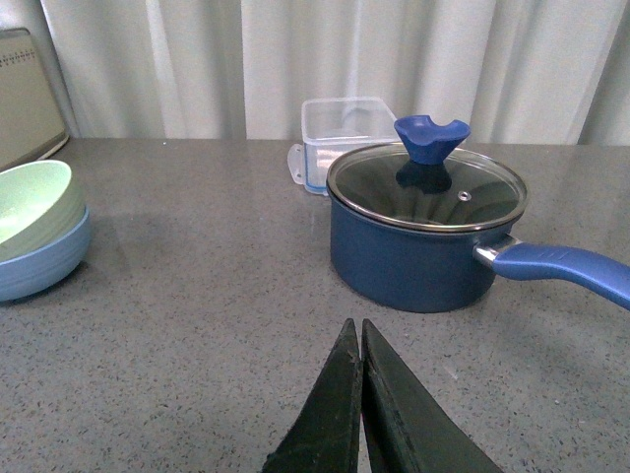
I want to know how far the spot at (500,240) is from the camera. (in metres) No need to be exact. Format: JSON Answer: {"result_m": 0.29}
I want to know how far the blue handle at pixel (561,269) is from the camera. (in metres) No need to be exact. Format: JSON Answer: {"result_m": 0.24}
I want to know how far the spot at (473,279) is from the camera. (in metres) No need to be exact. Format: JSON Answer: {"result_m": 0.31}
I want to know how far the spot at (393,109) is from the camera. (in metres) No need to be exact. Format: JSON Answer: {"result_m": 0.67}
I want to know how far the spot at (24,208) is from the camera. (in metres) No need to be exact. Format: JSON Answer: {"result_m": 0.39}
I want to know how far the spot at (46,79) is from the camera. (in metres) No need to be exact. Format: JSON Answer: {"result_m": 0.62}
